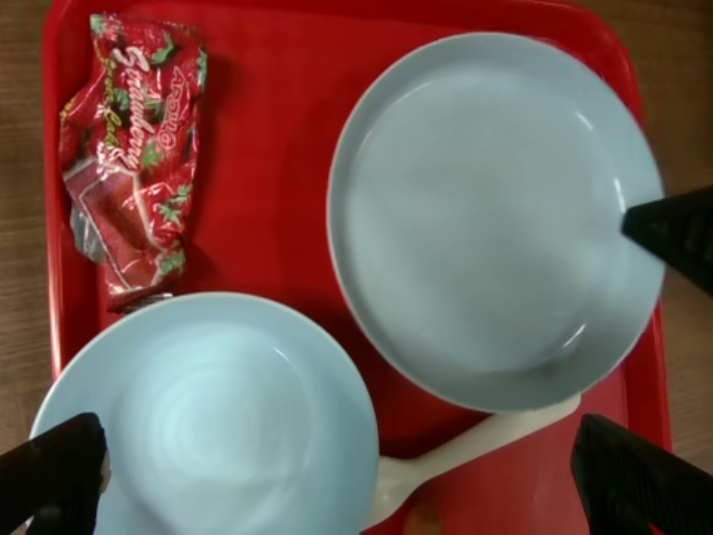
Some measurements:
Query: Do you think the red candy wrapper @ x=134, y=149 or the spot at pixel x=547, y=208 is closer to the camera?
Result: The red candy wrapper @ x=134, y=149 is closer to the camera.
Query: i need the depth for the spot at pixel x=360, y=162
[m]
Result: It's about 0.223 metres away.
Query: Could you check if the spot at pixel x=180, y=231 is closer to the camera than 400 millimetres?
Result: yes
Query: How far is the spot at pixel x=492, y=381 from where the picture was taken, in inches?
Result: Somewhere near 9.0 inches.
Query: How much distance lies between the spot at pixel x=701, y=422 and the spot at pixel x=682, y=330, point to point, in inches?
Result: About 2.3 inches apart.
